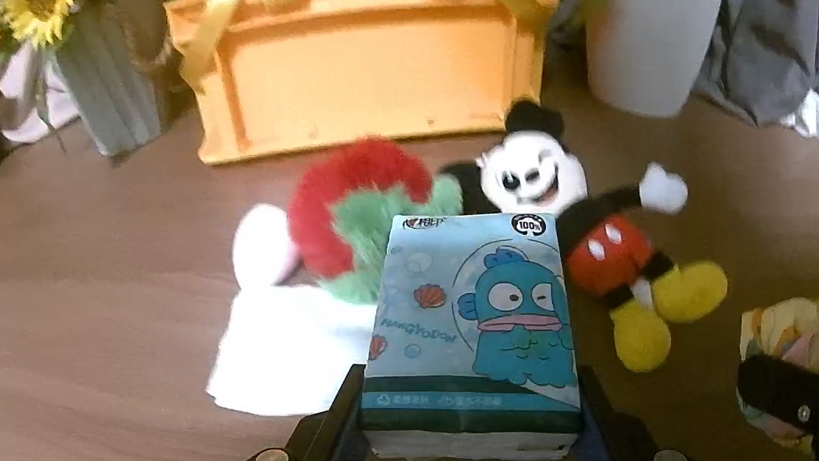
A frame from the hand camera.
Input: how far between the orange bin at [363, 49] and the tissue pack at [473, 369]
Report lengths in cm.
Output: 27.0cm
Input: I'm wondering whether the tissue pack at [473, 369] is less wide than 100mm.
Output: yes
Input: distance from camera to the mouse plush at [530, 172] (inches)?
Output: 8.9in
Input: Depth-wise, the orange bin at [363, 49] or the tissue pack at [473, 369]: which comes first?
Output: the tissue pack
